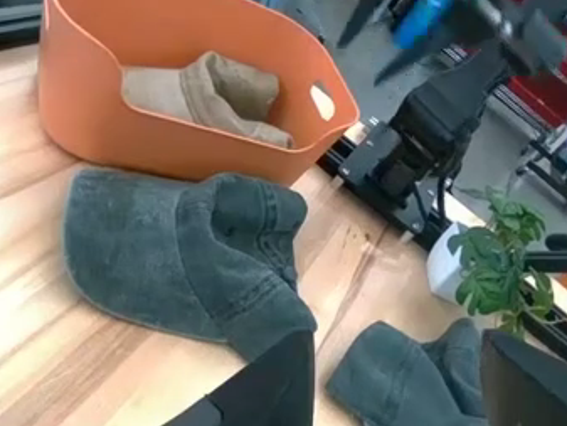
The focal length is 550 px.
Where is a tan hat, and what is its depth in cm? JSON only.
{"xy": [217, 95], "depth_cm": 51.2}
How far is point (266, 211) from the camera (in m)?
0.480
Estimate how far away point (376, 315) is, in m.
0.549
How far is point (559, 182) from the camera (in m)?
4.197
